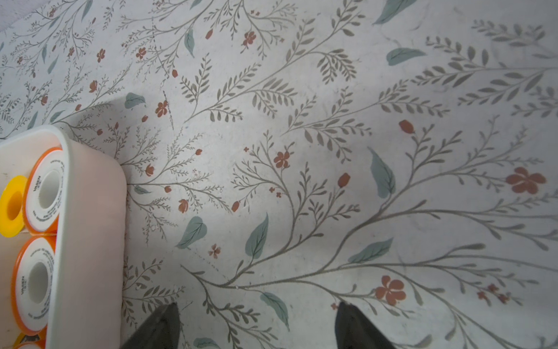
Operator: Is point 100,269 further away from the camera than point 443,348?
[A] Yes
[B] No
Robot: A
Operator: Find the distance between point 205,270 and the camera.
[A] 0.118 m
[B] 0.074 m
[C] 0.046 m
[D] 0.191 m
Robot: D
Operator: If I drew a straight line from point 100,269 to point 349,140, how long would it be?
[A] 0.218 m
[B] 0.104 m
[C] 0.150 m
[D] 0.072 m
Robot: A
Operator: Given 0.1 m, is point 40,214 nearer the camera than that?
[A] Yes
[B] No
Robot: B
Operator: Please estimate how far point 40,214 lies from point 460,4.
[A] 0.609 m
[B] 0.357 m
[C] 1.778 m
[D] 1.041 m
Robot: B
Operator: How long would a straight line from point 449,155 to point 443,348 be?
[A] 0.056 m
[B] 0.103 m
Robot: B
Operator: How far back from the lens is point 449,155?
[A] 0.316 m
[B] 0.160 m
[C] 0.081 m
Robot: B
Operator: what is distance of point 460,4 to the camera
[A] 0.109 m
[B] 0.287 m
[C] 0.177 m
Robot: C
